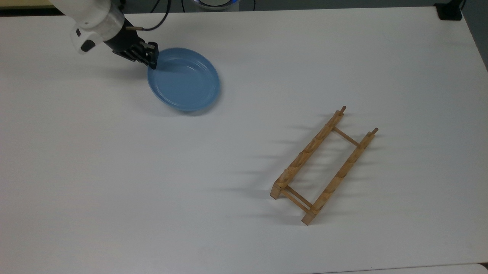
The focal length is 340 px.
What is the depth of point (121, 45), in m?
0.779
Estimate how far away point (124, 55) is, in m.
0.874
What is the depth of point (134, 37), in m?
0.787
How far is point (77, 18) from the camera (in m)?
0.682
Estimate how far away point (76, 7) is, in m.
0.651
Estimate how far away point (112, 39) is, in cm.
76.1
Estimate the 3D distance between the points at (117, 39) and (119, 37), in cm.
0.6
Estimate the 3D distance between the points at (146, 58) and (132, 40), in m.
0.082
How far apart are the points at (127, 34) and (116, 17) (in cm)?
5.2
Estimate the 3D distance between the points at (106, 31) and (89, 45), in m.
0.054
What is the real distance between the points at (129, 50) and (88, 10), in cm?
17.3
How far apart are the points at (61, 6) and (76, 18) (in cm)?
4.0
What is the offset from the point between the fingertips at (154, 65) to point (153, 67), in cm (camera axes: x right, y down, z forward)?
0.3, 0.8, -1.8
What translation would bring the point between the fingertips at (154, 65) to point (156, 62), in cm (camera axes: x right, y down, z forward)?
1.0, -0.5, -2.2
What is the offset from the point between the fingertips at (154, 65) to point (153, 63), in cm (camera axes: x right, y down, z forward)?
0.3, 0.1, -2.8
